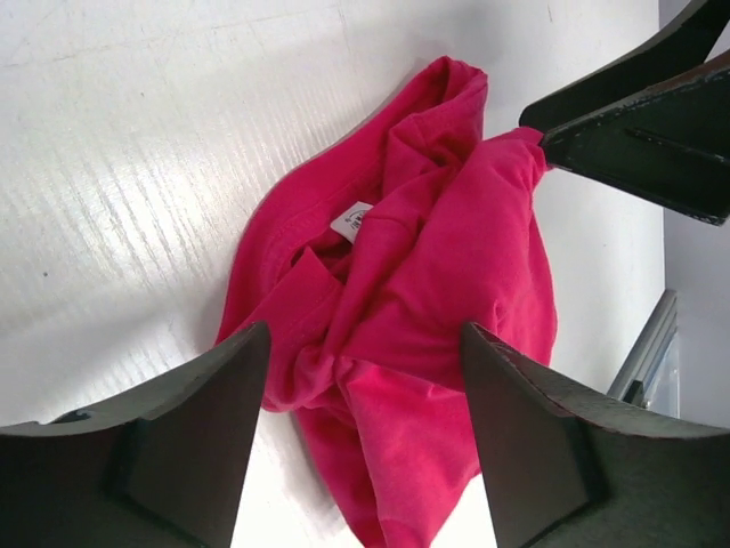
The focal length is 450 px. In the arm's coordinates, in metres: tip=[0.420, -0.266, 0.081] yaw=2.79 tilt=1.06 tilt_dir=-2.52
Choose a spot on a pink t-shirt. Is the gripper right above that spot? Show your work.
Pink t-shirt: pixel (399, 297)
Spot straight below the gripper: (321, 329)
Offset right in the picture ~ 0.021 m
Offset up in the picture ~ 0.011 m
Picture right, in the arm's axes = (cos(yaw), sin(yaw)) = (cos(2.79), sin(2.79)) = (-0.939, 0.344)
Picture up, in the arm's axes = (-sin(yaw), cos(yaw)) = (-0.344, -0.939)
Move = offset right * picture right + offset up * picture up = 0.021 * (-0.939, 0.344) + 0.011 * (-0.344, -0.939) = (-0.024, -0.003) m
Goal = tip + move = (0.420, -0.266) + (-0.024, -0.003) = (0.396, -0.269) m
Length of the move = sqrt((-0.024)**2 + (-0.003)**2) = 0.024 m
Lined up (within 0.02 m)? 0.024 >= 0.02, so no
